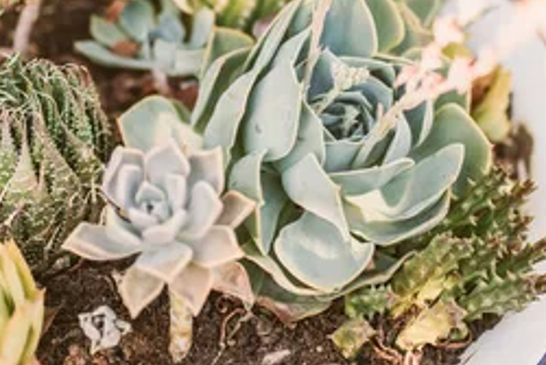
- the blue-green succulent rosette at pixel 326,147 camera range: 36.4 inches
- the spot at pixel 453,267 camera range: 36.9 inches
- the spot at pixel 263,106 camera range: 36.6 inches
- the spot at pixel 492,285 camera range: 36.9 inches
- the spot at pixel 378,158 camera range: 36.9 inches
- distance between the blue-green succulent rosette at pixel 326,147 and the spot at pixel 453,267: 3.4 inches
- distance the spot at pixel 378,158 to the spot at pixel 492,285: 3.2 inches
